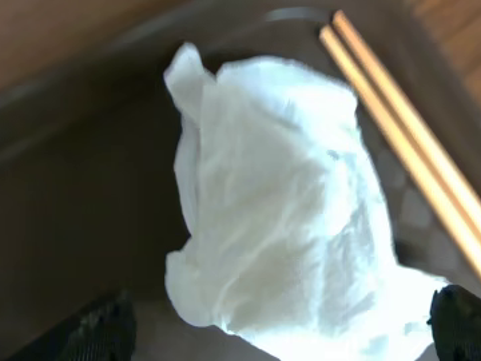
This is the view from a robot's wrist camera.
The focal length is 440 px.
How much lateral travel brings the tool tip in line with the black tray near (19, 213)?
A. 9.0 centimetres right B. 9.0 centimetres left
B. 9.0 centimetres left
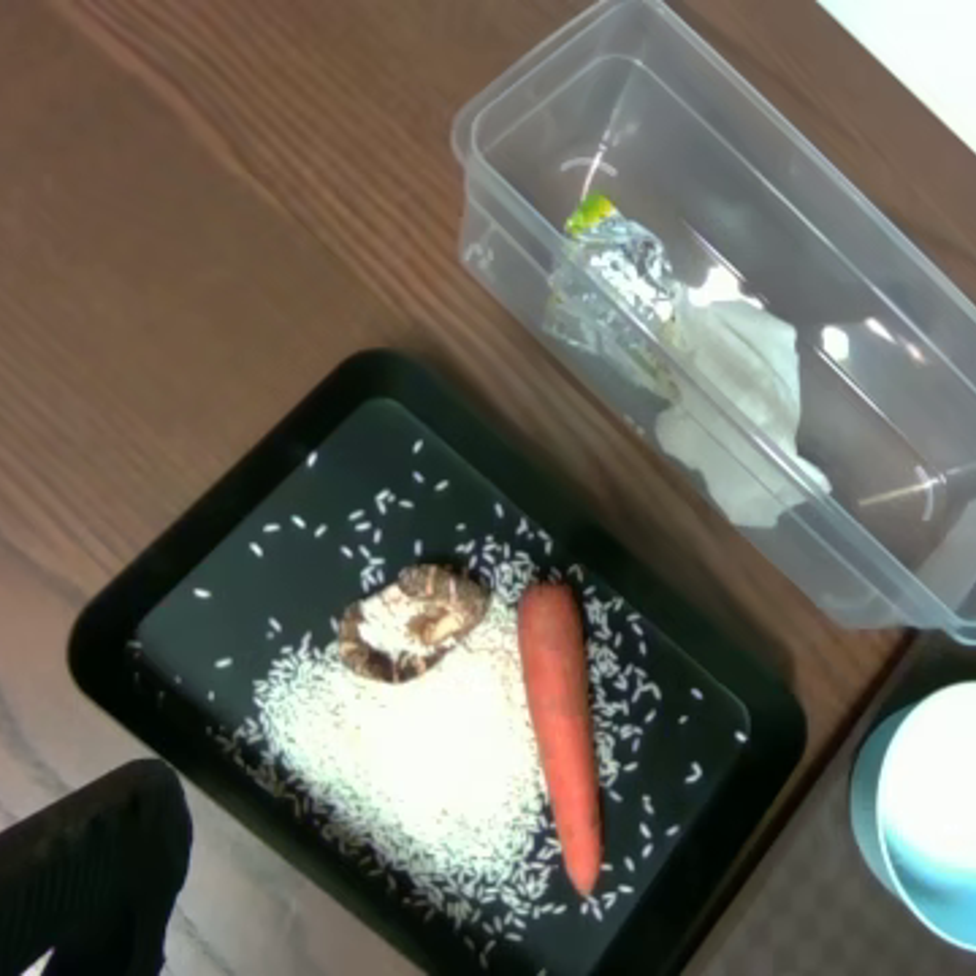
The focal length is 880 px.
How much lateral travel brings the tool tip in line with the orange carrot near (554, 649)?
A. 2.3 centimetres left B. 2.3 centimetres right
A. 2.3 centimetres left
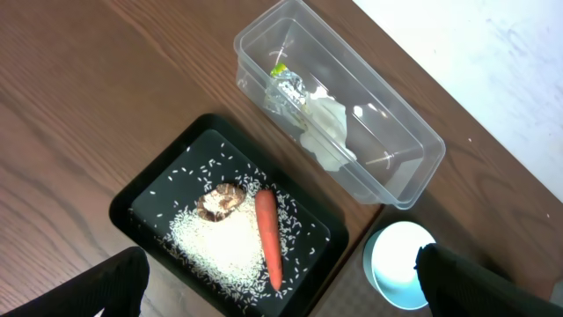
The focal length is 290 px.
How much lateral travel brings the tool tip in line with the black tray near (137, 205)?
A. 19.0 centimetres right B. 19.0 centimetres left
B. 19.0 centimetres left
